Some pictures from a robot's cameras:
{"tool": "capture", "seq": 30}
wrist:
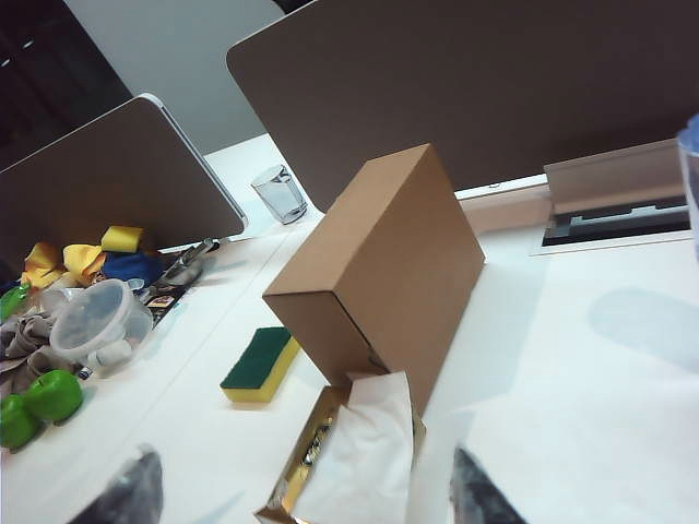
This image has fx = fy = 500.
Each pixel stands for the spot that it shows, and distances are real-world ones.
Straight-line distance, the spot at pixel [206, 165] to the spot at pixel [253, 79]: 0.27 m.
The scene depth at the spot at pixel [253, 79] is 0.75 m.
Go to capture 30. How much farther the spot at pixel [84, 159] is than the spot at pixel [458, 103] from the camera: 0.41 m.
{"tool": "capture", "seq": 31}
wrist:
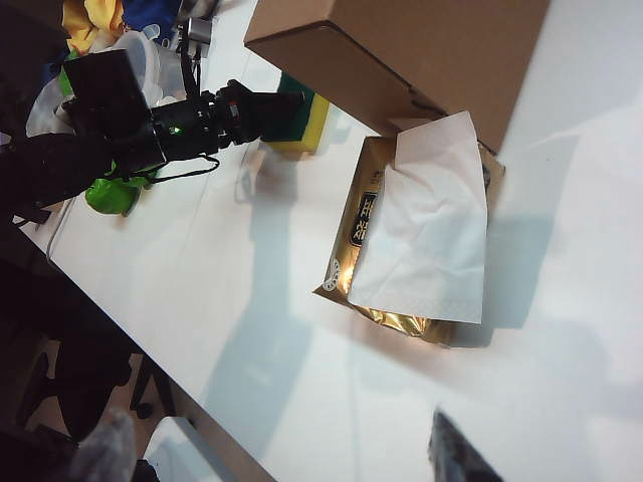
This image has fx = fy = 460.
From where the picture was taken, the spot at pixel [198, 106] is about 0.46 m away.
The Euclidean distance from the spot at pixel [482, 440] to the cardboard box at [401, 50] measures 0.24 m.
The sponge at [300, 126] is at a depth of 0.48 m.
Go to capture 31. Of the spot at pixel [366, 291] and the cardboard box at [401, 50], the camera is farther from the spot at pixel [366, 291].
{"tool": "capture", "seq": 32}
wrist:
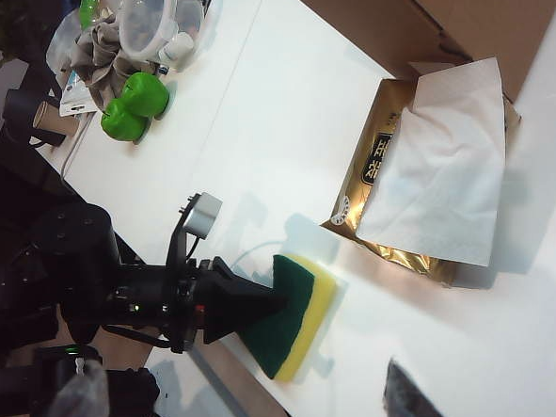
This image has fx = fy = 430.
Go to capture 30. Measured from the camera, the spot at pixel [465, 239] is 0.58 m away.
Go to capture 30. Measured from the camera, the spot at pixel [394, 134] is 0.72 m away.
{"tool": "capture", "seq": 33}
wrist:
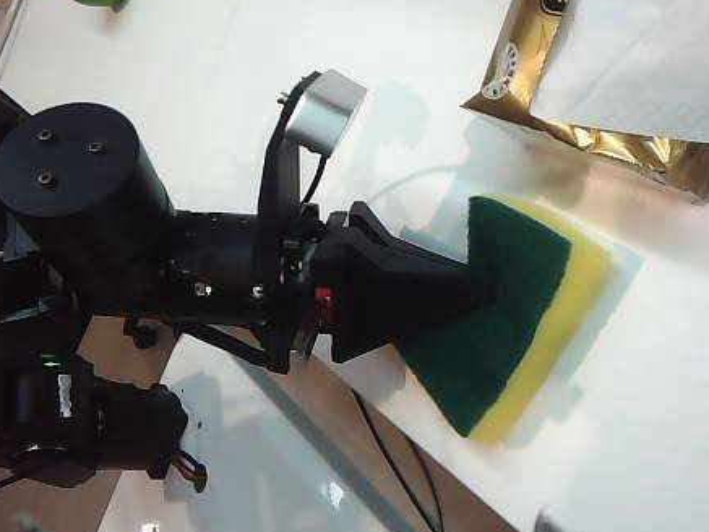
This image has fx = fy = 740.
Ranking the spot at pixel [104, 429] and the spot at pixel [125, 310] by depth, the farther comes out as the spot at pixel [104, 429].
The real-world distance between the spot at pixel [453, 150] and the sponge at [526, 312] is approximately 0.12 m.
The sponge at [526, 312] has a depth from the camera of 0.32 m.
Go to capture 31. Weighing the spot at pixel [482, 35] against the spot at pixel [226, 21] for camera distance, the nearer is the spot at pixel [482, 35].
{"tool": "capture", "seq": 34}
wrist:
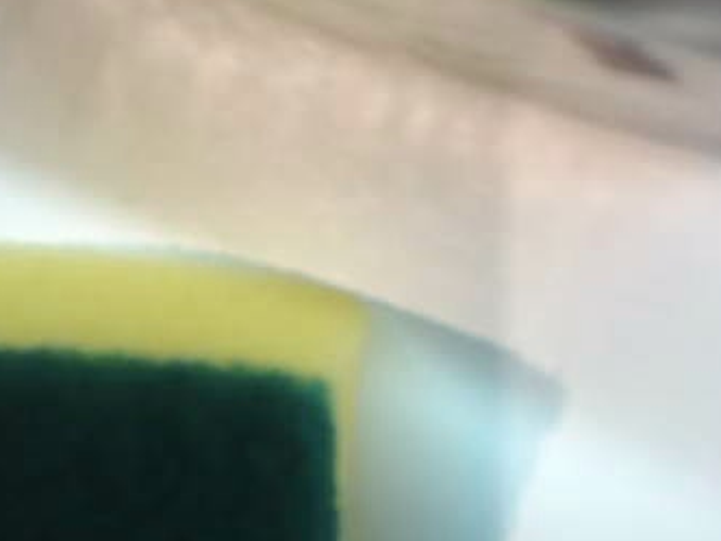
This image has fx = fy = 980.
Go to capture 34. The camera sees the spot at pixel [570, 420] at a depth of 0.08 m.
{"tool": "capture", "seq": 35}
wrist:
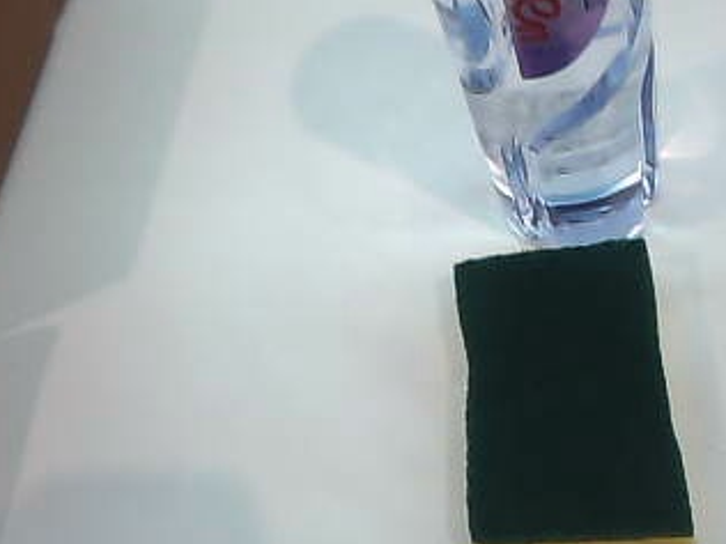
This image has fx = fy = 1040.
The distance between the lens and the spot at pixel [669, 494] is 0.33 m.
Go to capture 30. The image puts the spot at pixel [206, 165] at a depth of 0.97 m.
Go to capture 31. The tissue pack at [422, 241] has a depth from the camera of 0.29 m.
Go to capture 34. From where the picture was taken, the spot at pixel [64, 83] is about 0.10 m away.
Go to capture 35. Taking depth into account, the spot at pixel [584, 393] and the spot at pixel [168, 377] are 0.17 m apart.
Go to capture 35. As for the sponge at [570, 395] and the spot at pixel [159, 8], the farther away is the spot at pixel [159, 8].
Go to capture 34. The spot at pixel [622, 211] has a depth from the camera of 0.08 m.
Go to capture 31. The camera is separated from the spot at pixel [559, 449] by 0.26 m.
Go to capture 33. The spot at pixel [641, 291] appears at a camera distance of 0.31 m.
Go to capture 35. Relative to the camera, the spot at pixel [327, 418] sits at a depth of 0.40 m.
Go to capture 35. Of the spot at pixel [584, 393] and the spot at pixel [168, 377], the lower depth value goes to the spot at pixel [584, 393].
